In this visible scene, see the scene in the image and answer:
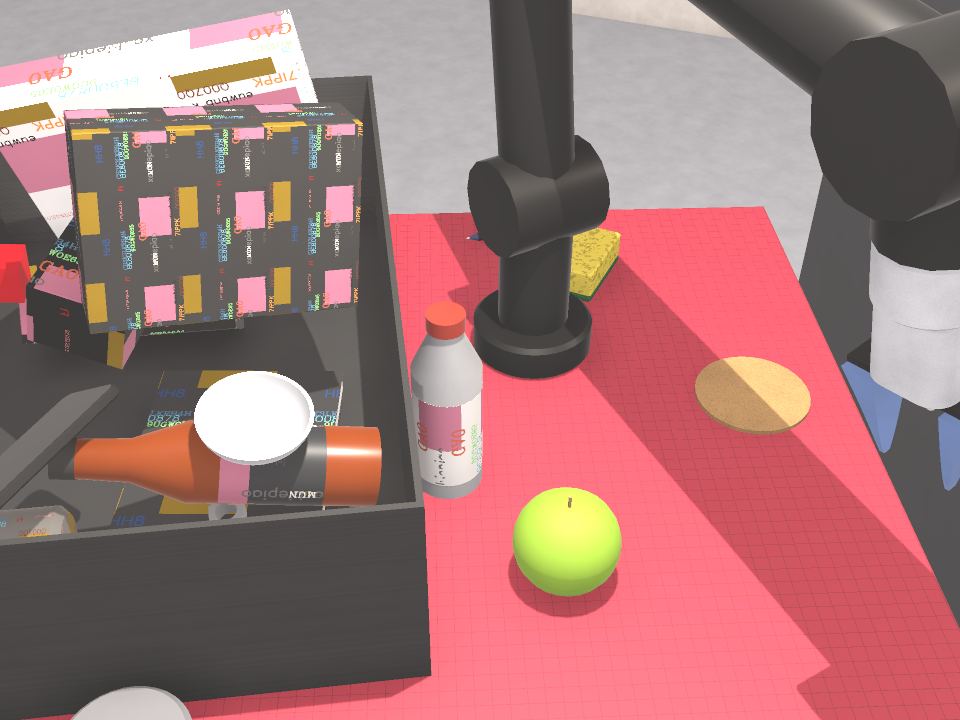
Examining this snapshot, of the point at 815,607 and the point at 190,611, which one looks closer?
the point at 190,611

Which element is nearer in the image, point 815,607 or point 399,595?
point 399,595

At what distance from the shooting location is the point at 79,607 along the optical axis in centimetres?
67.9

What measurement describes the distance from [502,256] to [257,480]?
29.5 centimetres

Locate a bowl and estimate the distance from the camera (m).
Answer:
(254, 417), 0.801 m

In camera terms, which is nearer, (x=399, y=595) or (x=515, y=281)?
(x=399, y=595)

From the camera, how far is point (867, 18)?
523 mm

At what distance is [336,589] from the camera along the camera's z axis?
69.9 centimetres

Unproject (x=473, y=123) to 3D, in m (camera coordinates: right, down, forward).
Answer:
(-0.018, -0.648, 3.033)

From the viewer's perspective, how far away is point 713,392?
0.997 meters

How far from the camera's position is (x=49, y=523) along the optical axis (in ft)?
2.593

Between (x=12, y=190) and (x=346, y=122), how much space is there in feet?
1.664

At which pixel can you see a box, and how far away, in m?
[214,211], 0.805 m

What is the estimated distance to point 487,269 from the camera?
1.154 m

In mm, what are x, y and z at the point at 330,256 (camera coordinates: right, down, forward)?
(-116, -80, 858)

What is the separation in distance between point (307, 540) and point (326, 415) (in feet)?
0.935

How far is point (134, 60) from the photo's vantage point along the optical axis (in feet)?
2.948

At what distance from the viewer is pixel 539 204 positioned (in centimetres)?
90.7

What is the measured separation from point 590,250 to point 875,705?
0.530 m
